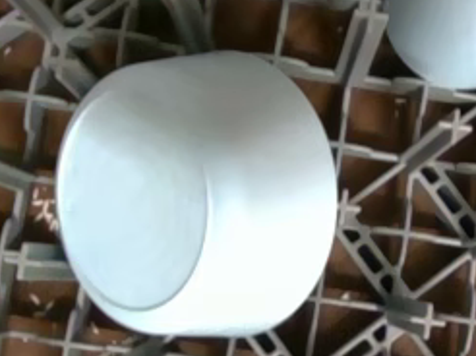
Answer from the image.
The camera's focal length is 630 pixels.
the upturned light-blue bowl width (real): 11 centimeters.
